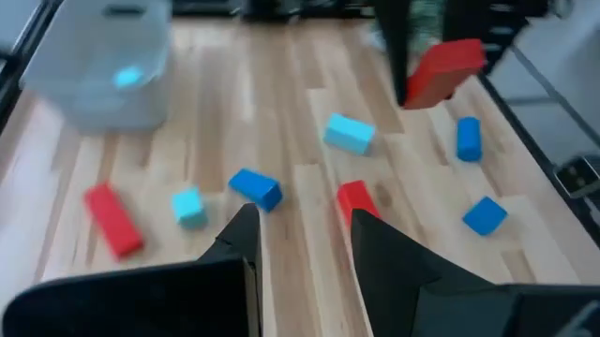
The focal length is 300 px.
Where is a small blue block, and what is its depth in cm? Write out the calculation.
Pixel: (484, 218)
Endpoints: (473, 228), (497, 205)
Span in pixels = √((497 - 473)² + (228 - 205)²) = 33 px
Physical span ≈ 3.9 cm
Depth = focal length × physical span / span in pixels = 300 × 3.9 / 33 = 35.5 cm
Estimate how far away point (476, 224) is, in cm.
36.6
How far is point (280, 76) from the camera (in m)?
0.501
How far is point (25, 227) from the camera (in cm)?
32.4
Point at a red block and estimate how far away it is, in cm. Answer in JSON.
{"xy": [105, 206], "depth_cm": 33.0}
